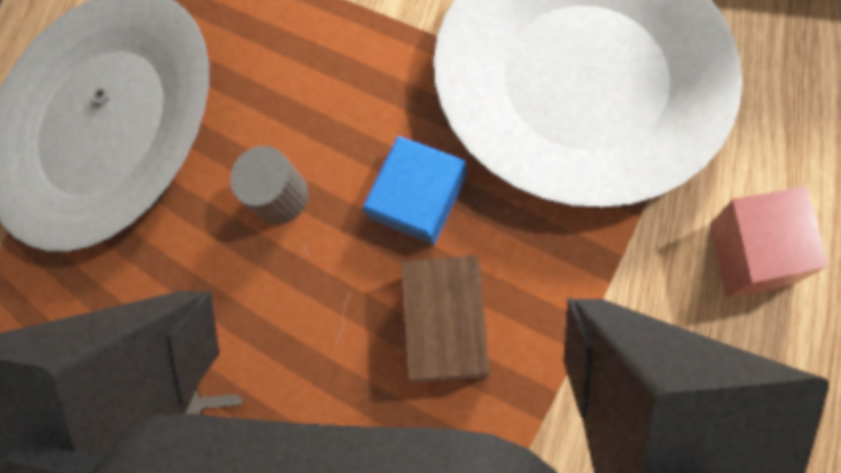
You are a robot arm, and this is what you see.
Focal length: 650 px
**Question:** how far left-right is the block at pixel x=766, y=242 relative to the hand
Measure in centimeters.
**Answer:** 14.4 cm to the right

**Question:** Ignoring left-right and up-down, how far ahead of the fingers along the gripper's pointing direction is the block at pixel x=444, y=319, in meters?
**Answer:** 0.096 m

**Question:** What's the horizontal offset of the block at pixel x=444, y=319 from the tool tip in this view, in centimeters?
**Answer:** 1.1 cm to the right

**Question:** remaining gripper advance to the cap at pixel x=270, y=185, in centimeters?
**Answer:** 13.0 cm

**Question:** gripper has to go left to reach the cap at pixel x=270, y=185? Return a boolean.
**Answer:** true

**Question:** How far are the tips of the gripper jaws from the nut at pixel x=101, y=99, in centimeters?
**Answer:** 26.8 cm

